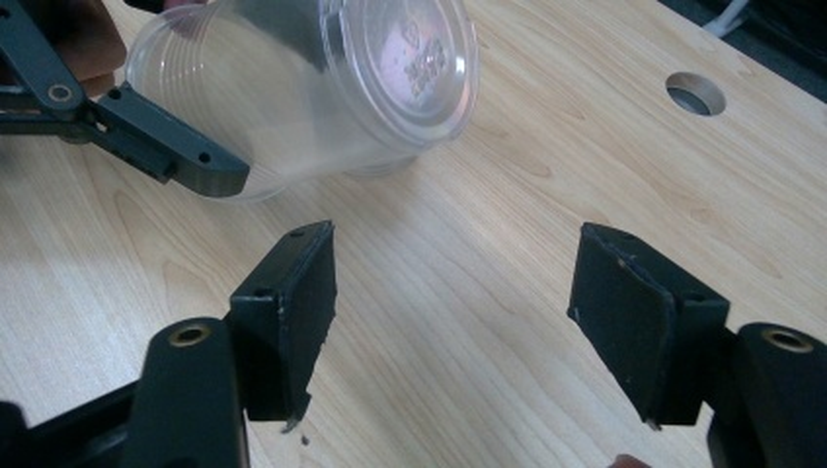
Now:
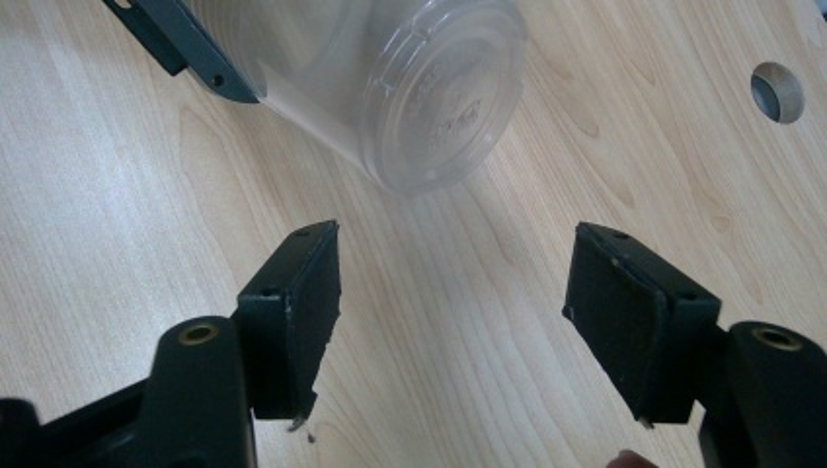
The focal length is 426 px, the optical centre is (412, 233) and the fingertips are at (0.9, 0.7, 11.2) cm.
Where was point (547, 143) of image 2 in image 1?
[506, 194]
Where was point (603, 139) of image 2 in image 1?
[557, 176]
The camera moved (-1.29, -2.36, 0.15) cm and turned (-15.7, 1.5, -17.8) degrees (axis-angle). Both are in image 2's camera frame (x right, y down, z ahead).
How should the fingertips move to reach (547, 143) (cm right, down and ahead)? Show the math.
In image 1: (506, 194)
Lens distortion: small
Without the rotation = (506, 194) rotated by (15.7, -1.5, 17.8) degrees = (526, 104)
Shift in y = 104 - 143 = -39 px
Pixels from centre = 104 - 233 = -129 px
Depth = (focal length * move down - pixels from centre * move ahead) / shift = (426 * (-2.36) - (-129) * 0.15) / (-39) = (-1005.36 - (-19.35)) / (-39) = -986.01 / (-39) = 25.3 cm
Right of the camera = (x - centre x) * depth / focal length = (547 - 412) * 25.3 / 426 = 8.0 cm
Down from the camera = (y - centre y) * depth / focal length = (143 - 233) * 25.3 / 426 = -5.3 cm
Offset = (right, down, depth) - fingertips = (8.0, -5.3, 25.3) - (0.9, 0.7, 11.2) = (7.1, -6.0, 14.1) cm
If I closed now, would that point be between the fingertips? no
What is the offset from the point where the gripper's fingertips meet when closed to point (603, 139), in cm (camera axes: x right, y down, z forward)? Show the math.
In image 1: (557, 176)
Lens distortion: small
Without the rotation = (557, 176) rotated by (15.7, -1.5, 17.8) degrees = (583, 102)
Shift in y = 102 - 139 = -37 px
Pixels from centre = 102 - 233 = -131 px
Depth = (focal length * move down - pixels from centre * move ahead) / shift = (426 * (-2.36) - (-131) * 0.15) / (-37) = (-1005.36 - (-19.65)) / (-37) = -985.71 / (-37) = 26.6 cm
Right of the camera = (x - centre x) * depth / focal length = (603 - 412) * 26.6 / 426 = 11.9 cm
Down from the camera = (y - centre y) * depth / focal length = (139 - 233) * 26.6 / 426 = -5.9 cm
Offset = (right, down, depth) - fingertips = (11.9, -5.9, 26.6) - (0.9, 0.7, 11.2) = (11.0, -6.6, 15.4) cm
If I closed now, would that point be between the fingertips? no
